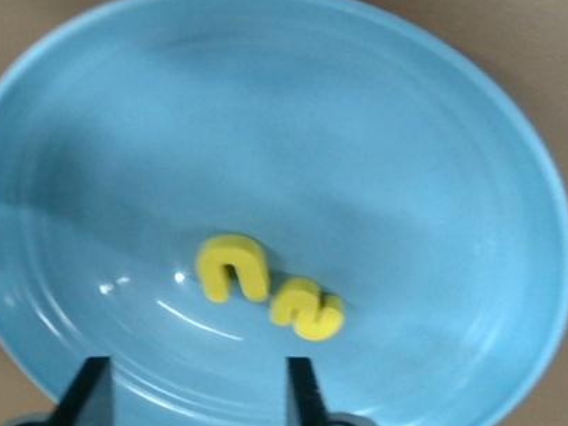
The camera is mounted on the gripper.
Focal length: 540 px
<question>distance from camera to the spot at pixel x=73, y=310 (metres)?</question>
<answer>Depth: 0.207m.</answer>
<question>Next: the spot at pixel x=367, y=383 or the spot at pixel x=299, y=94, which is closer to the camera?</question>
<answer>The spot at pixel x=299, y=94, by the look of it.</answer>
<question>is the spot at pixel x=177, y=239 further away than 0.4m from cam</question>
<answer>no</answer>
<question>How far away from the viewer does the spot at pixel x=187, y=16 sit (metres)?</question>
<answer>That's 0.140m.</answer>
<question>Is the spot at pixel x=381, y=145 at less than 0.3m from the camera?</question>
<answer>yes</answer>
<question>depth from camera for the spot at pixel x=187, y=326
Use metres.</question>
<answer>It's roughly 0.214m from the lens.</answer>
